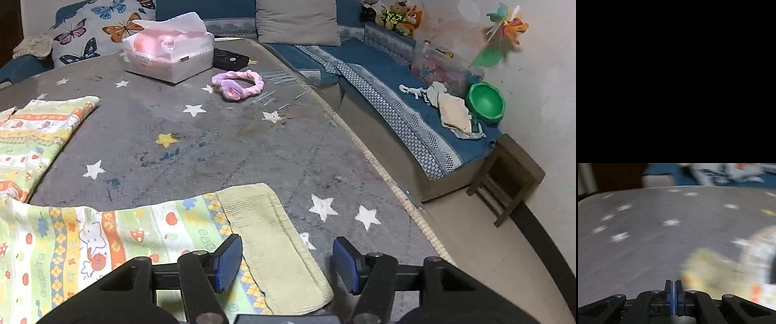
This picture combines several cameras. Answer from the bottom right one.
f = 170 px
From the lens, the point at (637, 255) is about 25.5 cm away.
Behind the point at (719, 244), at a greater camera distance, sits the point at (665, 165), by 84.6 cm.
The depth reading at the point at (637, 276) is 22.4 cm.
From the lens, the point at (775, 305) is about 16.4 cm away.
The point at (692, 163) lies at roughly 126.0 cm from the camera.
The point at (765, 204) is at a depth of 34.2 cm.
